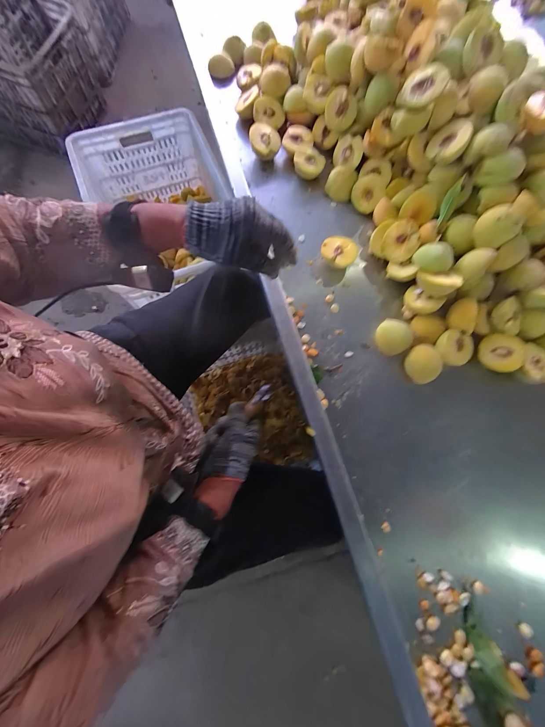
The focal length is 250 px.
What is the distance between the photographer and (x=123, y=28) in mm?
1235

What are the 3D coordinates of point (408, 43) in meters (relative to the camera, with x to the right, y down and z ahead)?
(0.241, -0.565, 0.450)

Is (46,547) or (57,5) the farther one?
(57,5)

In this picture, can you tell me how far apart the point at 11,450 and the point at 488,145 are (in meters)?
0.701

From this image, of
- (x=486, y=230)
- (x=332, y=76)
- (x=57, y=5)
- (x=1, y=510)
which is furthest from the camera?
(x=57, y=5)

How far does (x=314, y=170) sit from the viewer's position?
51.5cm

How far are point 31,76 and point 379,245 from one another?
121.8 centimetres

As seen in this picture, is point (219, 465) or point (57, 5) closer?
point (219, 465)

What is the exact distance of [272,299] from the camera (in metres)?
0.397

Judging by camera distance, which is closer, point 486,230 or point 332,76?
point 486,230

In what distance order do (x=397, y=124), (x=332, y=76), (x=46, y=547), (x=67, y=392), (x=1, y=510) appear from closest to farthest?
1. (x=1, y=510)
2. (x=46, y=547)
3. (x=67, y=392)
4. (x=397, y=124)
5. (x=332, y=76)

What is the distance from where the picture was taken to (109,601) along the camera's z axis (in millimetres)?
273

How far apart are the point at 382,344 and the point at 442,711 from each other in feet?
1.568

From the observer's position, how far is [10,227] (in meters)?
0.264

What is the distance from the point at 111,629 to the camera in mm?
257

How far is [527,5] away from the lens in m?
0.753

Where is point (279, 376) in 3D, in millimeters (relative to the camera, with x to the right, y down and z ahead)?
(20, 38, 751)

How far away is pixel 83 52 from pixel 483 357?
64.98 inches

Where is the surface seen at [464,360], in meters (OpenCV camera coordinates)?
(0.313, -0.005, 0.414)

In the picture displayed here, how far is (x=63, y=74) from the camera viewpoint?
2.904ft

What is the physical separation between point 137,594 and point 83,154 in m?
1.085

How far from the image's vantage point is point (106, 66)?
3.670ft

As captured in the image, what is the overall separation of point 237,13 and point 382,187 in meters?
0.934
